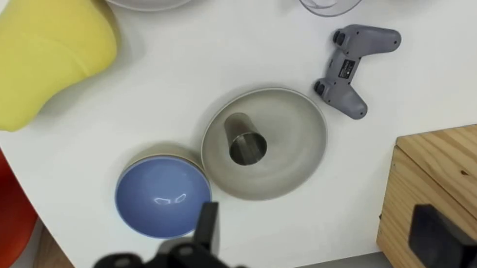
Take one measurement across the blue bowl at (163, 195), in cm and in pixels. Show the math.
Real size ≈ 15.0 cm
Opposite edges: (115, 196), (211, 196)
Apparent size = 211 - 115 = 96 px
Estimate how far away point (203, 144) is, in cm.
57.9
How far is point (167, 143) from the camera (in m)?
0.620
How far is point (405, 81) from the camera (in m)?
0.636
